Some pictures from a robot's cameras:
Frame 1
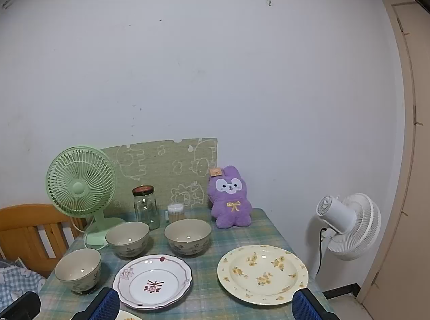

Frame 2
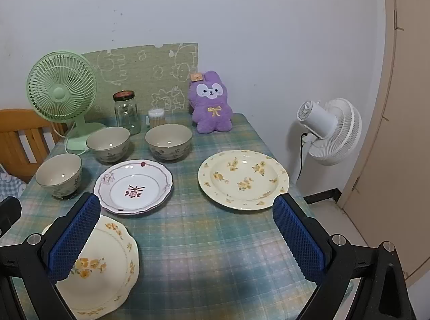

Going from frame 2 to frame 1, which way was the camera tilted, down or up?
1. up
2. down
1. up
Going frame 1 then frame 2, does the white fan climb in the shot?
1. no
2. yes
2. yes
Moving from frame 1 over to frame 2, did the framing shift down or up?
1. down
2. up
1. down
